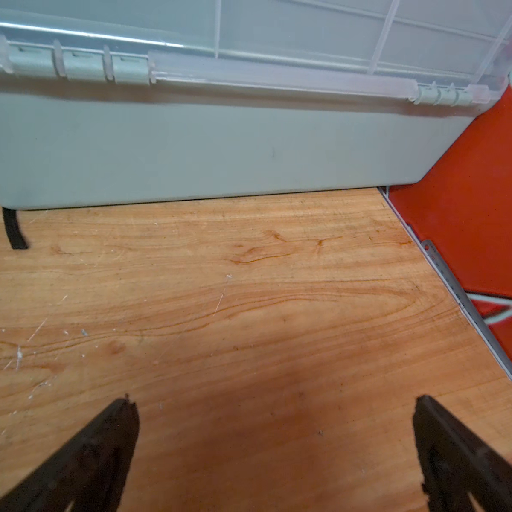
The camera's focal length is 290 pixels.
**Is it an upward or downward move in the gripper's image to point at the grey box at column 181, row 146?
1. up
2. down**
1.

**Identify whether the grey box at column 181, row 146 is left or right of the gripper in the image.
1. right
2. left**
2.

**How far does the arm still need to advance before the fingertips are even with the grey box at column 181, row 146?
1. 1.0 inches
2. 1.8 inches
3. 3.2 inches
4. 5.8 inches**
4.

